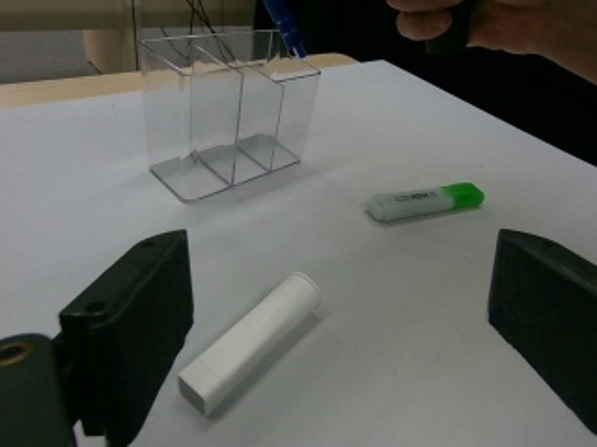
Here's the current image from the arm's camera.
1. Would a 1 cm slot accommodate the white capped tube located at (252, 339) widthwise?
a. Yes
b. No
b
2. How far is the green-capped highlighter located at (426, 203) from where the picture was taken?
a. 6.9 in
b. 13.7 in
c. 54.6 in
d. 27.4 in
b
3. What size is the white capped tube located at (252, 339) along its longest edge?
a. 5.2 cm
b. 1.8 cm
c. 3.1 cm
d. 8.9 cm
d
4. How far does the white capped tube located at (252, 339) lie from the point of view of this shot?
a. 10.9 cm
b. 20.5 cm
b
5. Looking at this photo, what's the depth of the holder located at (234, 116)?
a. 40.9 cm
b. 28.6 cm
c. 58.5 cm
b
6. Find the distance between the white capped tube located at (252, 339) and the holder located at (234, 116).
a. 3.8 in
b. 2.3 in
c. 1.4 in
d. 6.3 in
d
